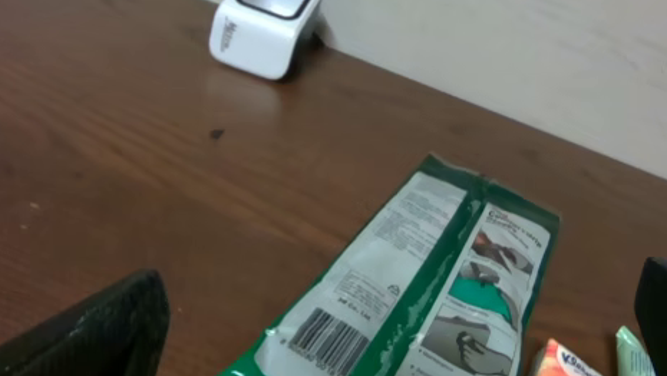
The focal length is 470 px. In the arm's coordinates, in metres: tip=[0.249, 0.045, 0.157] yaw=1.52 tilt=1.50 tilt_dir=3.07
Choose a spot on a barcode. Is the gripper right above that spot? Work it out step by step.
Barcode: pixel (322, 337)
Spot straight below the gripper: below the picture
Error right in the picture ≈ 0.005 m
Error up in the picture ≈ 0.102 m
Picture right, in the arm's axes = (cos(yaw), sin(yaw)) = (cos(1.52), sin(1.52)) = (0.051, 0.999)
Picture up, in the arm's axes = (-sin(yaw), cos(yaw)) = (-0.999, 0.051)
Move = error right * picture right + error up * picture up = 0.005 * (0.051, 0.999) + 0.102 * (-0.999, 0.051) = (-0.102, 0.010) m
Target = tip + move = (0.249, 0.045) + (-0.102, 0.010) = (0.147, 0.055) m
Distance to move = sqrt((-0.102)^2 + 0.010^2) = 0.102 m
Lined up (within 0.02 m)? 0.102 >= 0.02, so no
